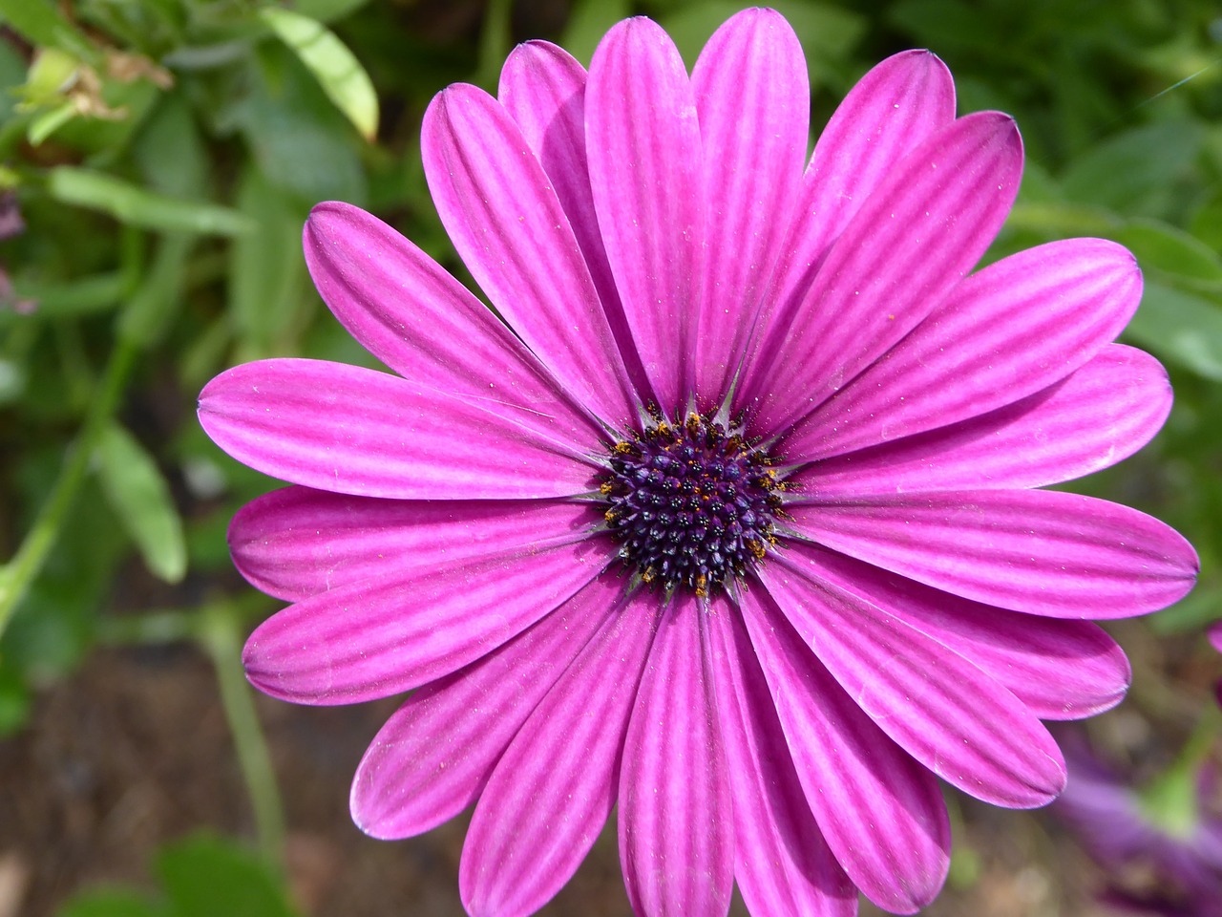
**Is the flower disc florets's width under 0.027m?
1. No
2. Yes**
2

